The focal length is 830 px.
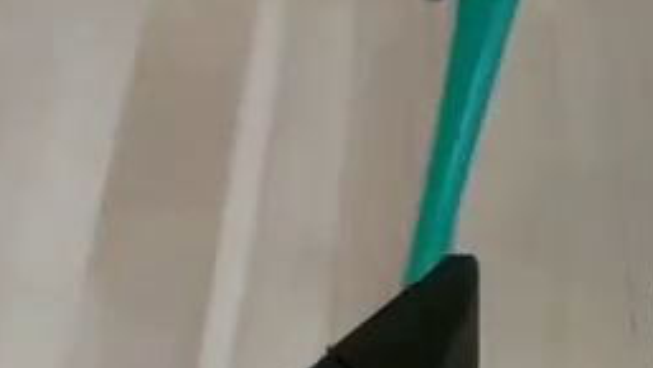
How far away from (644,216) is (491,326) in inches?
3.36

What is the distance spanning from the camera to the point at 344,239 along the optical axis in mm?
340

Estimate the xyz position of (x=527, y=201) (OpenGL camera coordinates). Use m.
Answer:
(0.087, -0.008, -0.346)

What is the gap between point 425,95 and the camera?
14.48 inches

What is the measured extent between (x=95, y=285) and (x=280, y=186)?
0.080 metres

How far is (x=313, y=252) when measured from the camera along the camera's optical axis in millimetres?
337

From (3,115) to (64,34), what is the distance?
0.147 ft

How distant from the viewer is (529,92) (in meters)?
0.369

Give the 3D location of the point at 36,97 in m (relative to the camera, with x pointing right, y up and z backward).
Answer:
(-0.118, 0.036, -0.366)

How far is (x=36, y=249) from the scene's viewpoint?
13.31 inches

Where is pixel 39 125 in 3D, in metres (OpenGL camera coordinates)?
(-0.115, 0.024, -0.360)

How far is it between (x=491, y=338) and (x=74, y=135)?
18.9cm

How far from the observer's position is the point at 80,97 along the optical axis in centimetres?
36.6

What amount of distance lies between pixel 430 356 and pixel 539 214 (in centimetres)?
28.0

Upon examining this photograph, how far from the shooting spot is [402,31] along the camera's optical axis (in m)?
0.382

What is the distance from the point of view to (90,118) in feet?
1.188

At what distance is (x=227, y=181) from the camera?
0.351 m

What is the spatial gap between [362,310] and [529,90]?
0.423ft
